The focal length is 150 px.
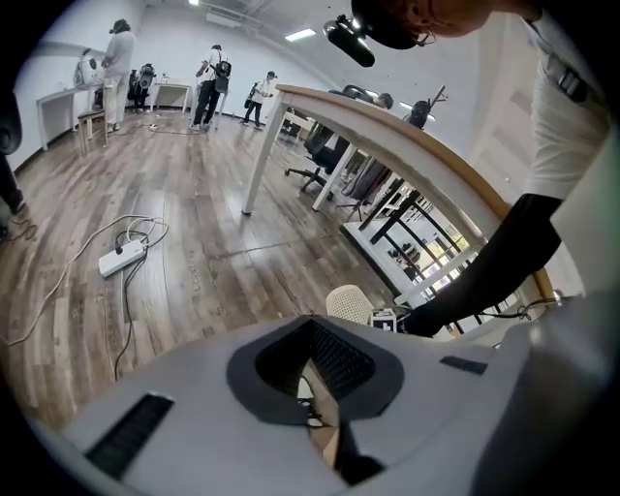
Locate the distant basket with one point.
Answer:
[348,302]

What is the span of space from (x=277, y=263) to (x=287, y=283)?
0.123 metres

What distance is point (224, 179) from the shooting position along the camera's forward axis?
1081 mm

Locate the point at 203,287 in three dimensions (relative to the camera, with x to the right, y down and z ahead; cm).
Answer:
(-43.8, 17.2, 51.4)

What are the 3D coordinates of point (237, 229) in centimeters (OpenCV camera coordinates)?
(-42.8, -9.8, 81.0)

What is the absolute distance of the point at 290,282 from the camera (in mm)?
741

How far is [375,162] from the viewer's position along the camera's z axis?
4.225 feet

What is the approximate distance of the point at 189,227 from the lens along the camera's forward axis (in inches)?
25.59

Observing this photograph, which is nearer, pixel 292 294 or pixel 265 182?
pixel 292 294

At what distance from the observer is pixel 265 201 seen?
3.734ft

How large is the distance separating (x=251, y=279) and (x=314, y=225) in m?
0.746

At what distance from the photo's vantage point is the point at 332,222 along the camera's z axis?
4.729ft

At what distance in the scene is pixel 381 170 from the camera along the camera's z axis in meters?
1.308

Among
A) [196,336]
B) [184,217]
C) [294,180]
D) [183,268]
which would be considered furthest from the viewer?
[294,180]

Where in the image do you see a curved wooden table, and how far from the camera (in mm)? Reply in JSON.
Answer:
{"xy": [408, 145], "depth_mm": 258}

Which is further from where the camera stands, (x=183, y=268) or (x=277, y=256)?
(x=277, y=256)

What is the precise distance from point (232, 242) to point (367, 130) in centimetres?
76.3

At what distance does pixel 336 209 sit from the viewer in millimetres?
1726

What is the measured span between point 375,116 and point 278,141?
3.872 m
